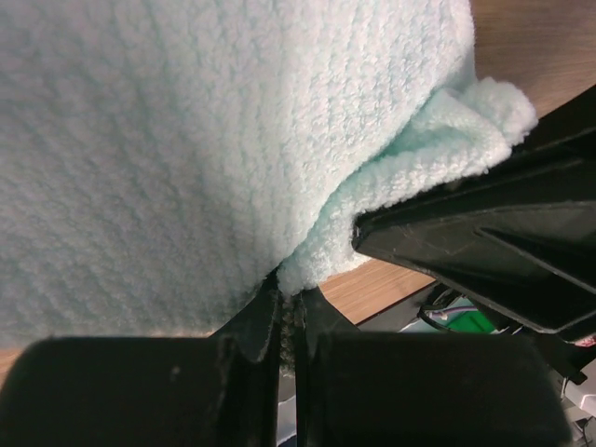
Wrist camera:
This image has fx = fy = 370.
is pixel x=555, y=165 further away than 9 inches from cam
no
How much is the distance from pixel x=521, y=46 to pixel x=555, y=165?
roughly 2.3 inches
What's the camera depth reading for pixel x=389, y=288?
roughly 12.1 inches
